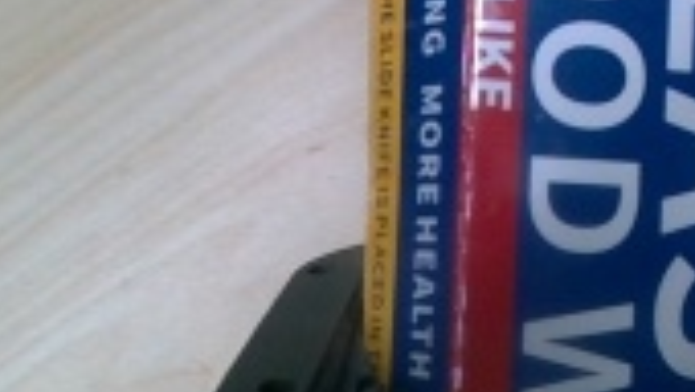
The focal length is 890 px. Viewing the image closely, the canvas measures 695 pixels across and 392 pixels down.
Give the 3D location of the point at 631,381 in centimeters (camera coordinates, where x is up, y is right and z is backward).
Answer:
(-1.7, 2.6, -7.7)

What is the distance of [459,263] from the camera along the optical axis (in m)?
0.079

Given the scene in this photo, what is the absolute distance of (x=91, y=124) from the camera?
0.231 metres

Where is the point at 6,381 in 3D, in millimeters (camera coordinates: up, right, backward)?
(-44, -79, -224)

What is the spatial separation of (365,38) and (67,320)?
0.100 meters

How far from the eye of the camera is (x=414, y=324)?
0.265 feet

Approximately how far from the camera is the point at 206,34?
0.233m

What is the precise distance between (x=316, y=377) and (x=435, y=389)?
11 millimetres

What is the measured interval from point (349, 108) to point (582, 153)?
154 mm

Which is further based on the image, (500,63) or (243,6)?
(243,6)

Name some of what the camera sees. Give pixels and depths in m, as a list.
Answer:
- plastic wrap box (664, 169): 0.079 m

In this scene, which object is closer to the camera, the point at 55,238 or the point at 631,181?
the point at 631,181

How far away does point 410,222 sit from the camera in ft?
0.269

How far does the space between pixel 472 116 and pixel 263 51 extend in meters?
0.159

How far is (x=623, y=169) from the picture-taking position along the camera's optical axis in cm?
7.9

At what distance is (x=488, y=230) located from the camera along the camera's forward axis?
0.258 feet

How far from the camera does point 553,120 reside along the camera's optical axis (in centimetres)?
7.9
